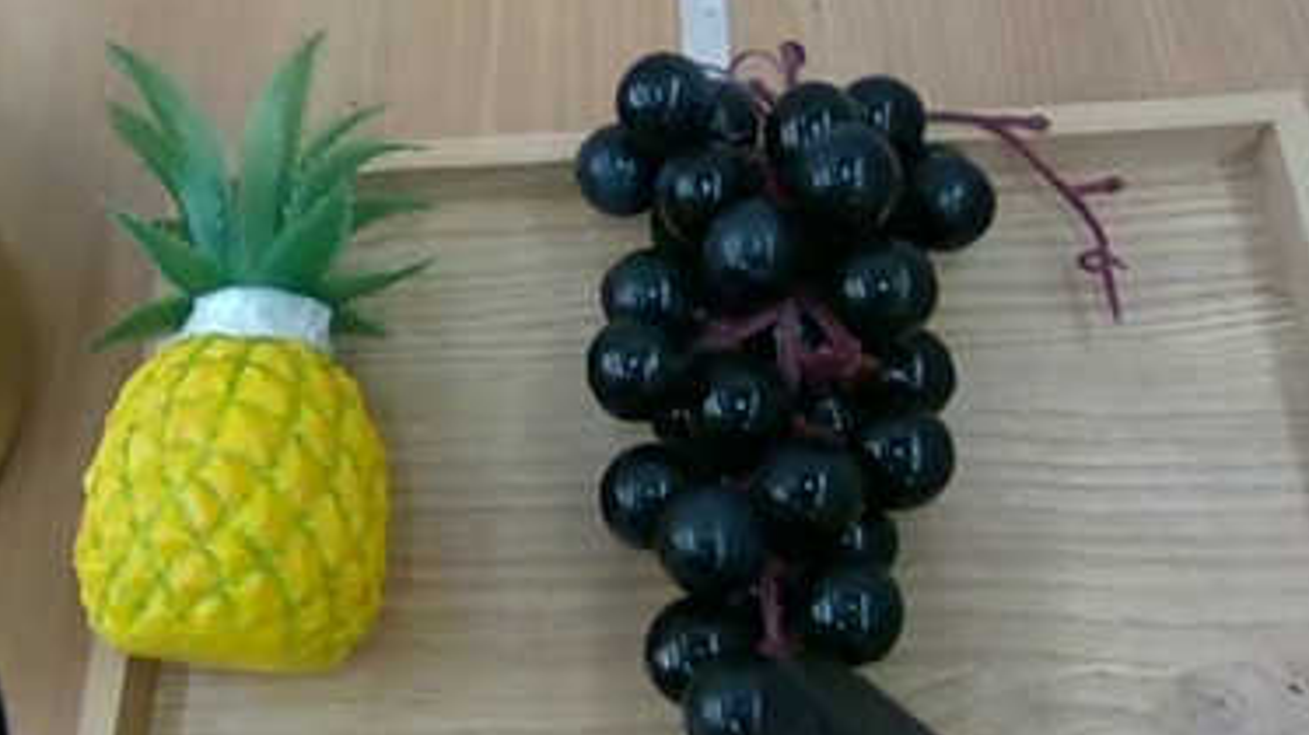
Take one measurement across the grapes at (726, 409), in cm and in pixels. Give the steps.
True span: about 7.2 cm
Opposite edges: (605, 416), (951, 397)
Apparent span = sqrt((951 - 605)^2 + (416 - 397)^2) = 347 px
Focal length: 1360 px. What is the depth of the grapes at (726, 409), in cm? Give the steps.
Depth = focal length * true span / apparent span = 1360 * 7.2 / 347 = 28.2 cm
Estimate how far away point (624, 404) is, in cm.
26.1
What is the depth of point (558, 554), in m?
0.290
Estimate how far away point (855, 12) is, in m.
0.353
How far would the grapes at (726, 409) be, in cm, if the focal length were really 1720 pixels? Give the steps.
Depth = focal length * true span / apparent span = 1720 * 7.2 / 347 = 35.7 cm
